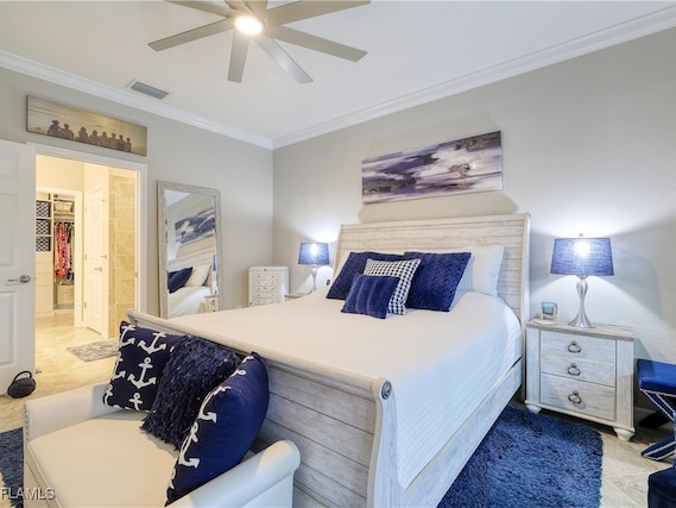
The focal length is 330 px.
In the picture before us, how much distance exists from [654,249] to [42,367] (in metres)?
5.46

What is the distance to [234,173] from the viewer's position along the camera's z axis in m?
4.40

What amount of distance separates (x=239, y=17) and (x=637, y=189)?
2804 millimetres

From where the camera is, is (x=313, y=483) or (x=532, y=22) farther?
(x=532, y=22)

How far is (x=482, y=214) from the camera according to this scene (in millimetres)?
2868

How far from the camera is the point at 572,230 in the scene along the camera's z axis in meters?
2.40

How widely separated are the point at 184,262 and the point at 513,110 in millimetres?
3746

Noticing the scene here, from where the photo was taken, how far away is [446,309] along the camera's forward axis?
224 cm

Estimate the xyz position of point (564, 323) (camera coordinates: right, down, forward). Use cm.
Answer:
(166, 50, 229)

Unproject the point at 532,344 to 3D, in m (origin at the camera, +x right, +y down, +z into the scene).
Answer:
(1.39, 0.64, 2.24)

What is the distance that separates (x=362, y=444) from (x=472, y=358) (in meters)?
0.84

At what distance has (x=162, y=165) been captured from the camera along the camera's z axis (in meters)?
3.76

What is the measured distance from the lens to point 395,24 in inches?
88.7

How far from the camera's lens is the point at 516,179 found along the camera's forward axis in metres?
2.69

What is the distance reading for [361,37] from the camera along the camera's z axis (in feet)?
7.89

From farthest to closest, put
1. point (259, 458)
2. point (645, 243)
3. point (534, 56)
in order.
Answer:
1. point (534, 56)
2. point (645, 243)
3. point (259, 458)

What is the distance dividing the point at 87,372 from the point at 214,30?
329 cm

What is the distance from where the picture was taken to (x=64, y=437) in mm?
1350

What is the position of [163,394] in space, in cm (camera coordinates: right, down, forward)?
(-70, 56, 134)

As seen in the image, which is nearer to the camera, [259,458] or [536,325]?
[259,458]

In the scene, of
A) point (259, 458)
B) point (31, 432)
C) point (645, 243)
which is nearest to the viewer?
point (259, 458)

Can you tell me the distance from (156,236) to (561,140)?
13.2ft

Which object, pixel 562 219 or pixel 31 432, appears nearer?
pixel 31 432
